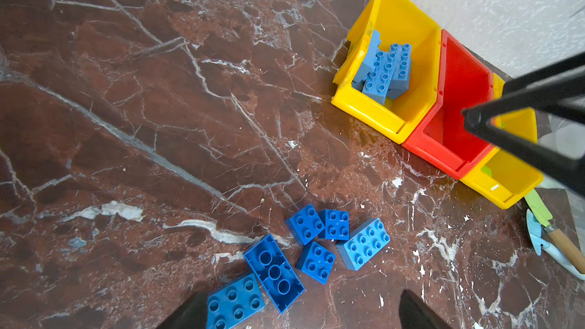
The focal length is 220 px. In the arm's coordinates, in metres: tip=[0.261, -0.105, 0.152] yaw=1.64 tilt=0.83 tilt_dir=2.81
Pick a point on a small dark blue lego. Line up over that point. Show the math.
Small dark blue lego: pixel (264, 257)
Spot straight below the gripper: (248, 275)
Error right in the picture ≈ 0.015 m
Error up in the picture ≈ 0.015 m
Picture right, in the arm's axes = (cos(yaw), sin(yaw)) = (cos(1.64), sin(1.64)) = (-0.069, 0.998)
Picture up, in the arm's axes = (-sin(yaw), cos(yaw)) = (-0.998, -0.069)
Move = error right × picture right + error up × picture up = 0.015 × (-0.069, 0.998) + 0.015 × (-0.998, -0.069) = (-0.016, 0.014) m
Target = tip + move = (0.261, -0.105) + (-0.016, 0.014) = (0.245, -0.091) m
Length of the move = √((-0.016)² + 0.014²) = 0.021 m
Lined up to begin with (within 0.02 m)? 0.021 ≥ 0.02, so no
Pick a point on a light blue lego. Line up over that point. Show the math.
Light blue lego: pixel (369, 239)
Spot straight below the gripper: (248, 275)
Error right in the picture ≈ 0.142 m
Error up in the picture ≈ 0.031 m
Picture right, in the arm's axes = (cos(yaw), sin(yaw)) = (cos(1.64), sin(1.64)) = (-0.069, 0.998)
Picture up, in the arm's axes = (-sin(yaw), cos(yaw)) = (-0.998, -0.069)
Move = error right × picture right + error up × picture up = 0.142 × (-0.069, 0.998) + 0.031 × (-0.998, -0.069) = (-0.041, 0.140) m
Target = tip + move = (0.261, -0.105) + (-0.041, 0.140) = (0.220, 0.035) m
Length of the move = √((-0.041)² + 0.140²) = 0.146 m
Lined up to begin with (within 0.02 m)? 0.146 ≥ 0.02, so no
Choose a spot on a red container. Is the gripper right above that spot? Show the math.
Red container: pixel (438, 151)
Spot straight below the gripper: (248, 275)
Error right in the picture ≈ 0.263 m
Error up in the picture ≈ 0.150 m
Picture right, in the arm's axes = (cos(yaw), sin(yaw)) = (cos(1.64), sin(1.64)) = (-0.069, 0.998)
Picture up, in the arm's axes = (-sin(yaw), cos(yaw)) = (-0.998, -0.069)
Move = error right × picture right + error up × picture up = 0.263 × (-0.069, 0.998) + 0.150 × (-0.998, -0.069) = (-0.168, 0.252) m
Target = tip + move = (0.261, -0.105) + (-0.168, 0.252) = (0.093, 0.147) m
Length of the move = √((-0.168)² + 0.252²) = 0.303 m
Lined up (within 0.02 m)? 0.303 ≥ 0.02, so no
